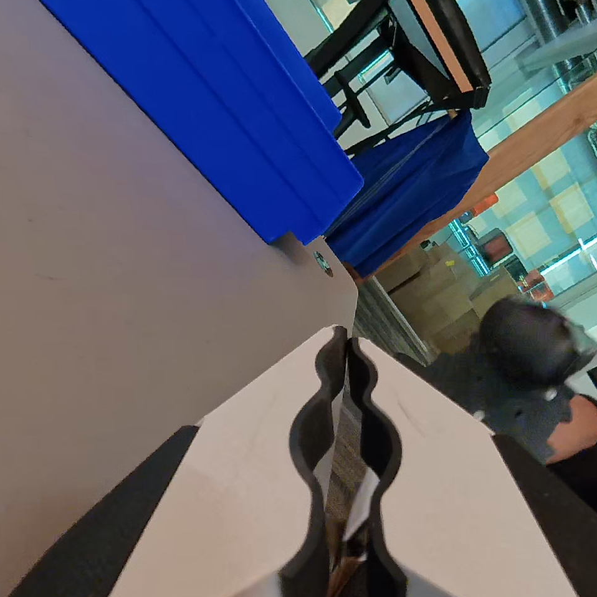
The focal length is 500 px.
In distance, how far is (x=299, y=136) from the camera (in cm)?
41.0

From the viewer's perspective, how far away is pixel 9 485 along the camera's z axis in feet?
0.50

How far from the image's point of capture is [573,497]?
0.237 feet

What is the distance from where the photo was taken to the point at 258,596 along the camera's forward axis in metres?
0.06

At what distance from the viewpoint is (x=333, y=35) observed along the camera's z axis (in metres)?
1.60

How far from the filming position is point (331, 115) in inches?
23.72

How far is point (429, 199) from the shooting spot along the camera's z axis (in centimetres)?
209.3

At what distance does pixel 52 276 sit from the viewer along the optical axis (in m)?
0.23

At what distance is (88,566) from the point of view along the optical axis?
6.8cm
